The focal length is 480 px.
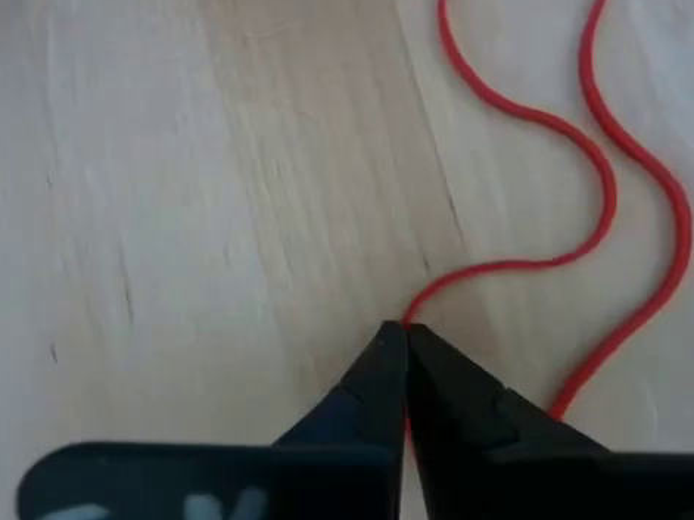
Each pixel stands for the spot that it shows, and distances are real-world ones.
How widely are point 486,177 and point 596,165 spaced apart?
0.022 metres

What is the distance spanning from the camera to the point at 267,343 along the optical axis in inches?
4.22

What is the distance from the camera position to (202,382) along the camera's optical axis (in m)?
0.109

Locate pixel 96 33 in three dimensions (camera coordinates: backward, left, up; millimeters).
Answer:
(-114, 60, 54)

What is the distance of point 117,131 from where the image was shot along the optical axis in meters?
0.113

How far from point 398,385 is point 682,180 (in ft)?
0.244

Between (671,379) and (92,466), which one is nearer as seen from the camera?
(92,466)

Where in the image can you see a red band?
[612,186]

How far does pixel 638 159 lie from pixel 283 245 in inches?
3.04

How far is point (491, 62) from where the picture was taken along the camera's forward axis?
0.339 ft

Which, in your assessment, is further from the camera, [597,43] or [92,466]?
[597,43]

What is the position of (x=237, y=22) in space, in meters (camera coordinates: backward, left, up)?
(-0.110, 0.025, 0.055)

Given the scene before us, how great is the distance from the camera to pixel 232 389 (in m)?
0.108

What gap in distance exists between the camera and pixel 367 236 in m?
0.105

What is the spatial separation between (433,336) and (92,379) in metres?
0.081

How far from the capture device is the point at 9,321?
115mm

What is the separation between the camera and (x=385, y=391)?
0.072 metres
